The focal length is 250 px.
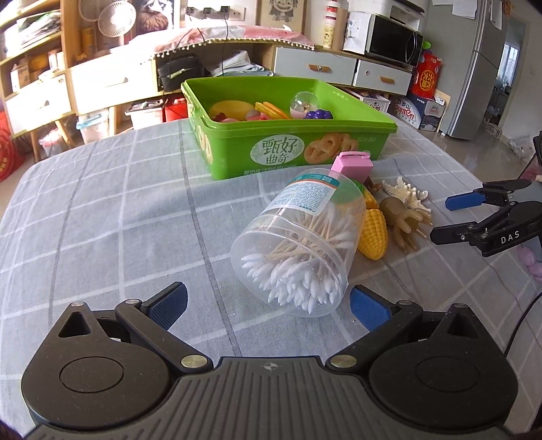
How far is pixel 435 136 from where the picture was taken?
1489 millimetres

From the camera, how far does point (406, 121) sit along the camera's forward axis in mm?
1532

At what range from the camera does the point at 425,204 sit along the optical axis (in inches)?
10.89

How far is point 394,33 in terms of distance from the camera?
968 mm

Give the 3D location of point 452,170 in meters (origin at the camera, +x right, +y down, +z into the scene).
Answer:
(0.339, -0.109, 0.373)

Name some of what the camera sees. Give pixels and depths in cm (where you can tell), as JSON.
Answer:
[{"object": "grey checked tablecloth", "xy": [102, 220], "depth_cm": 20.7}, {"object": "tipped clear cotton swab jar", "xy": [298, 250]}, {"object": "open cookie box", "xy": [288, 149], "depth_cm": 25.4}]

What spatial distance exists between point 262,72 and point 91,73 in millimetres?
771

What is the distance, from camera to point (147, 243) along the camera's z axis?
194 millimetres

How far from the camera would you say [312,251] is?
124mm

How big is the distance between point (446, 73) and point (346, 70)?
37.01 inches

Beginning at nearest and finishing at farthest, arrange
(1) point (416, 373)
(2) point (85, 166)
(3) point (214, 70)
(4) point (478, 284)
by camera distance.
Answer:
(1) point (416, 373)
(4) point (478, 284)
(2) point (85, 166)
(3) point (214, 70)

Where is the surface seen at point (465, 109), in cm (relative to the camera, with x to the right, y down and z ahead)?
(143.7, -87.7, 129.4)

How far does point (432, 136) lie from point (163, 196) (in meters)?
1.883

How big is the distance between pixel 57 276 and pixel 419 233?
1.156 feet

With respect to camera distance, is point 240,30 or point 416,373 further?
point 240,30

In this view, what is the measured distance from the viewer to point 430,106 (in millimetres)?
1364

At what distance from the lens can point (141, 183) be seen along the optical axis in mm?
249

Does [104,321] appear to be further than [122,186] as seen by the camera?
No
